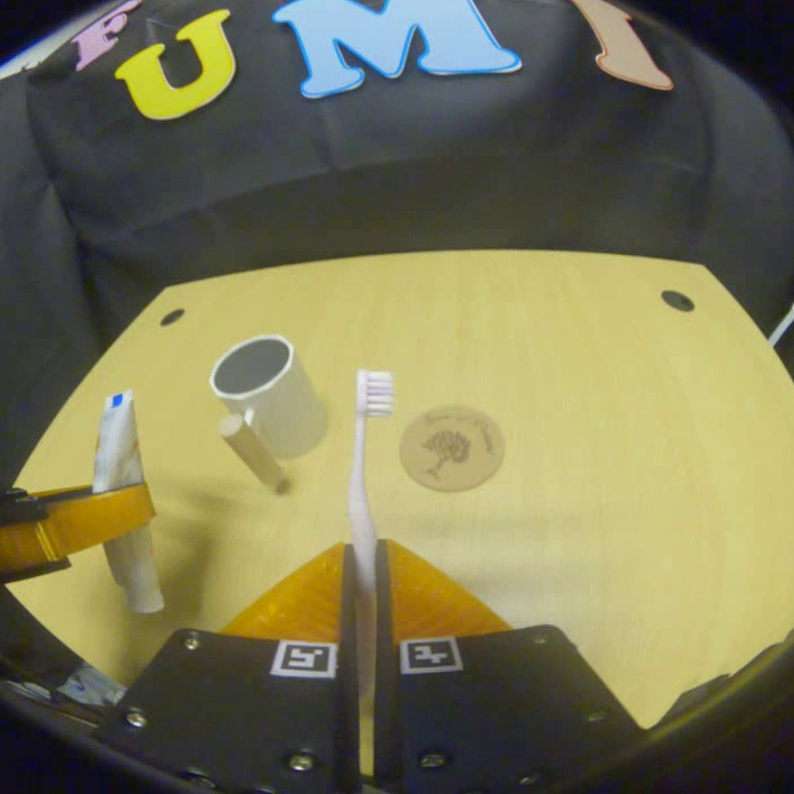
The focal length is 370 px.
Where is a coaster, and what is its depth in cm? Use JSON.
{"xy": [451, 448], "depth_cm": 33.2}
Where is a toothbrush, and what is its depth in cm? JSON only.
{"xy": [362, 524], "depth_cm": 14.8}
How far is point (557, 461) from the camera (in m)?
0.291
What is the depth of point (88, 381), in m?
0.592
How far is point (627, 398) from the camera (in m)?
0.313
